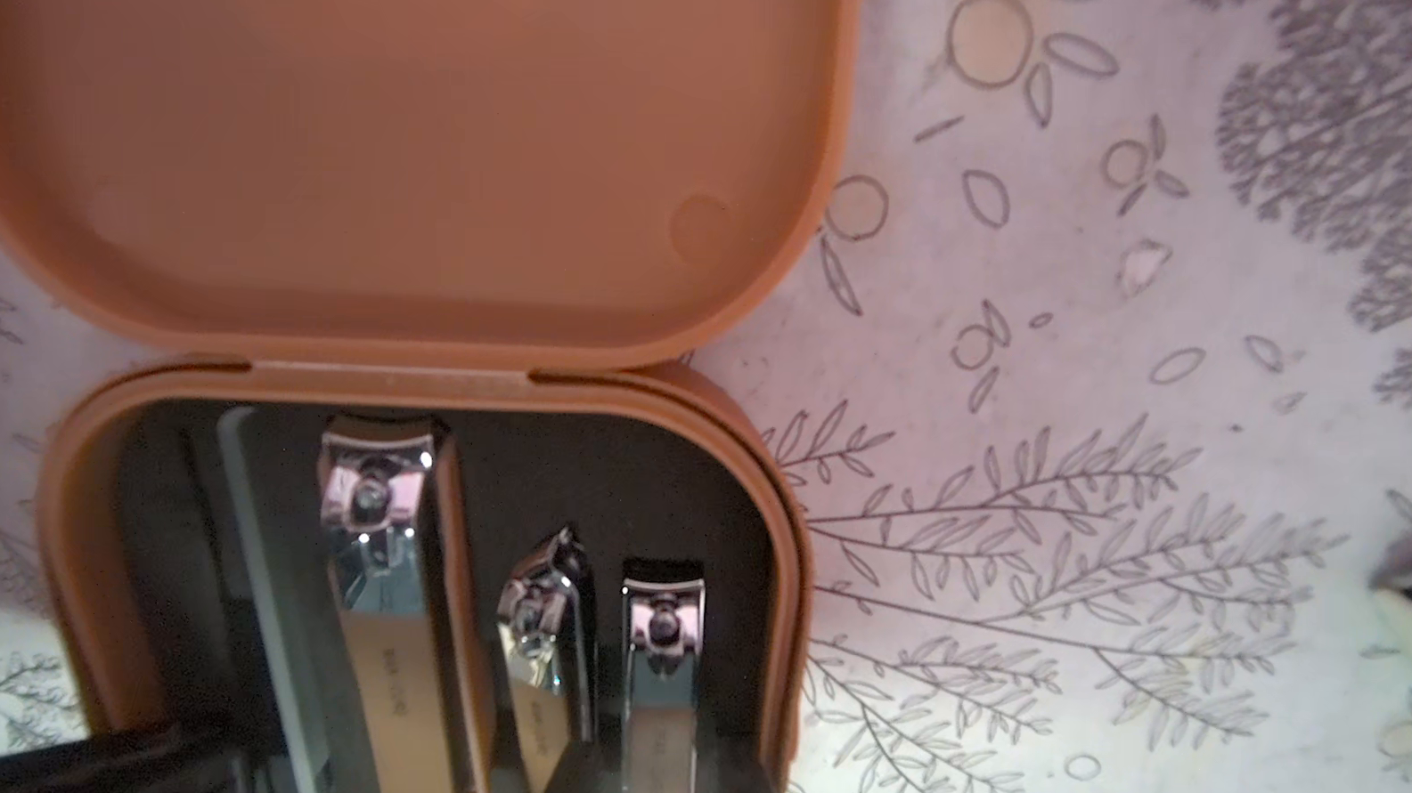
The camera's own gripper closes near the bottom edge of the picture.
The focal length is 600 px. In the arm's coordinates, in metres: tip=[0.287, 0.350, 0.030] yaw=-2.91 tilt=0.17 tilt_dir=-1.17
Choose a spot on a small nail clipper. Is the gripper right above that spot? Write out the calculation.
Small nail clipper: pixel (663, 645)
Going straight down, the gripper lands at: (658, 769)
Offset right in the picture ≈ 0.000 m
Offset up in the picture ≈ 0.023 m
Picture right, in the arm's axes = (cos(yaw), sin(yaw)) = (cos(-2.91), sin(-2.91)) = (-0.973, -0.230)
Picture up, in the arm's axes = (-sin(yaw), cos(yaw)) = (0.230, -0.973)
Move = offset right × picture right + offset up × picture up = 0.000 × (-0.973, -0.230) + 0.023 × (0.230, -0.973) = (0.005, -0.022) m
Target = tip + move = (0.287, 0.350) + (0.005, -0.022) = (0.292, 0.328) m
Length of the move = √(0.005² + (-0.022)²) = 0.023 m
Lined up (within 0.02 m)? 0.023 ≥ 0.02, so no
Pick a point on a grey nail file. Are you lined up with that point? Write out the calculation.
Grey nail file: pixel (271, 582)
Going straight down, the gripper lands at: (658, 769)
Offset right in the picture ≈ -0.060 m
Offset up in the picture ≈ 0.030 m
Picture right, in the arm's axes = (cos(yaw), sin(yaw)) = (cos(-2.91), sin(-2.91)) = (-0.973, -0.230)
Picture up, in the arm's axes = (-sin(yaw), cos(yaw)) = (0.230, -0.973)
Move = offset right × picture right + offset up × picture up = -0.060 × (-0.973, -0.230) + 0.030 × (0.230, -0.973) = (0.065, -0.015) m
Target = tip + move = (0.287, 0.350) + (0.065, -0.015) = (0.352, 0.335) m
Length of the move = √(0.065² + (-0.015)²) = 0.067 m
Lined up (within 0.02 m)? 0.067 ≥ 0.02, so no
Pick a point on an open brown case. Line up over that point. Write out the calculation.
Open brown case: pixel (785, 563)
Going straight down, the gripper lands at: (658, 769)
Offset right in the picture ≈ 0.016 m
Offset up in the picture ≈ 0.038 m
Picture right, in the arm's axes = (cos(yaw), sin(yaw)) = (cos(-2.91), sin(-2.91)) = (-0.973, -0.230)
Picture up, in the arm's axes = (-sin(yaw), cos(yaw)) = (0.230, -0.973)
Move = offset right × picture right + offset up × picture up = 0.016 × (-0.973, -0.230) + 0.038 × (0.230, -0.973) = (-0.007, -0.041) m
Target = tip + move = (0.287, 0.350) + (-0.007, -0.041) = (0.280, 0.309) m
Length of the move = √((-0.007)² + (-0.041)²) = 0.042 m
Lined up before moving (within 0.02 m)? 0.042 ≥ 0.02, so no
